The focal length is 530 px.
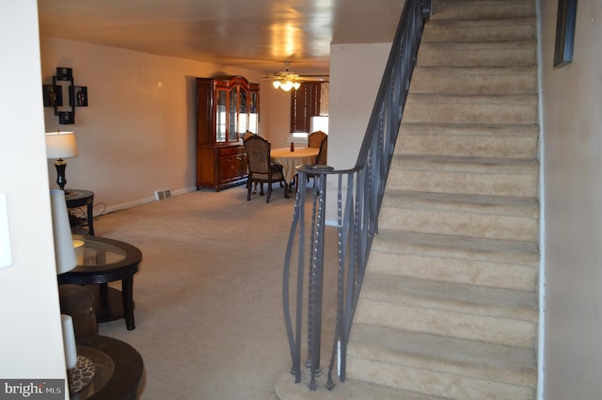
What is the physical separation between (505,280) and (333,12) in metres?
2.51

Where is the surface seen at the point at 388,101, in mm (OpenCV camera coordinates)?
(516, -580, 3102)

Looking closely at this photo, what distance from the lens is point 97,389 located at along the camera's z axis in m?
1.61

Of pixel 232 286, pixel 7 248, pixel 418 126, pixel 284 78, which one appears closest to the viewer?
pixel 7 248

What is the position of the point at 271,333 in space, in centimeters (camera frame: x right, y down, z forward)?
(-19, 85, 338)

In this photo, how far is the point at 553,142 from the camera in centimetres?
268

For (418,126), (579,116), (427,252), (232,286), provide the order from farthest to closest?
(232,286), (418,126), (427,252), (579,116)

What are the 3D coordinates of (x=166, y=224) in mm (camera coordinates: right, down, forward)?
(-1618, 295, 6379)

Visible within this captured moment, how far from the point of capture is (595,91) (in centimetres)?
181

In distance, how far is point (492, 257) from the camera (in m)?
2.68

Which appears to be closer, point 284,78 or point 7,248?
point 7,248

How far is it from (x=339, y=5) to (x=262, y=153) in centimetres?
429

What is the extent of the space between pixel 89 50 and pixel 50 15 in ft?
6.66

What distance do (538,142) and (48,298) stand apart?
9.59 ft

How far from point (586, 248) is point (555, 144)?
964 mm

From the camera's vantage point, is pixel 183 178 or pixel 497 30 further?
pixel 183 178

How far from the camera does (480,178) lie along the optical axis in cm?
309

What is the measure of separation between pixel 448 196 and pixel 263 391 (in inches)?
59.1

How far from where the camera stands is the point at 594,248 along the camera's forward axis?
5.64ft

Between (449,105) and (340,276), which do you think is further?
(449,105)

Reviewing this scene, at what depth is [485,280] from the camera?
107 inches

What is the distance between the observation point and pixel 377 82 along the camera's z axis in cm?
588

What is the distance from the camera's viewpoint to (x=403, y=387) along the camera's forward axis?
97.2 inches
